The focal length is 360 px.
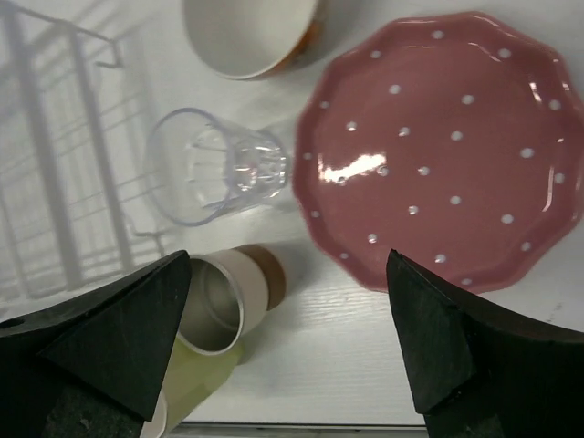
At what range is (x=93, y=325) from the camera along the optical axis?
82mm

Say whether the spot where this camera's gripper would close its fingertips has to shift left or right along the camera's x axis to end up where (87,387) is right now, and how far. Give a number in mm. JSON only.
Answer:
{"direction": "left", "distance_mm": 43}

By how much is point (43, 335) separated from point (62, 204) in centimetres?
48.5

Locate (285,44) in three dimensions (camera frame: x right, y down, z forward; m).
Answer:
(-0.012, -0.149, 0.307)

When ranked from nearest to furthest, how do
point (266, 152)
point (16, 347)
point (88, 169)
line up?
point (16, 347)
point (266, 152)
point (88, 169)

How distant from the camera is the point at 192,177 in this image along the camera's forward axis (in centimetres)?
36.8

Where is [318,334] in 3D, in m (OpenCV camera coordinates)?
(0.018, 0.105, 0.322)

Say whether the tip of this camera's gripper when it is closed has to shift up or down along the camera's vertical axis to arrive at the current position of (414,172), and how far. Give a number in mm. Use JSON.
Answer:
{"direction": "up", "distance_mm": 52}

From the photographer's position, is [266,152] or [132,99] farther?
[132,99]

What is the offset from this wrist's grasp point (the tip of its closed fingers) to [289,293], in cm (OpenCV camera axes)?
(-0.3, 5.2, 18.2)

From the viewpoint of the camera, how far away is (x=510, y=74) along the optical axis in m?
0.227

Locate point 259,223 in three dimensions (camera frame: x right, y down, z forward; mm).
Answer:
(-37, 6, 337)

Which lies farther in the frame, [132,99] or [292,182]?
[132,99]

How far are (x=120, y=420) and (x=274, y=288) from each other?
203 millimetres

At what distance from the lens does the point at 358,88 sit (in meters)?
0.273

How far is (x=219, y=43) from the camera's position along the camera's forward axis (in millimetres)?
301

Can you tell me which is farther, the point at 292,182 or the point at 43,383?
the point at 292,182

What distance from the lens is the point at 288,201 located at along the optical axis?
0.321m

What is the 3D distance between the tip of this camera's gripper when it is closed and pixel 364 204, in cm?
14.6

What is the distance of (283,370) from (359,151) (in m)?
0.218

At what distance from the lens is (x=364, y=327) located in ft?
0.992

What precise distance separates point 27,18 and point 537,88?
583 mm

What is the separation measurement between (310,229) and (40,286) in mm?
458

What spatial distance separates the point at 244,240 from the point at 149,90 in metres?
0.194

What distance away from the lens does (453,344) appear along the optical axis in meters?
0.085

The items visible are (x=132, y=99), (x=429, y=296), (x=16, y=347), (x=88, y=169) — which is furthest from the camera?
(x=88, y=169)

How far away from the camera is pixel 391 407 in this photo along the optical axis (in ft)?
0.982
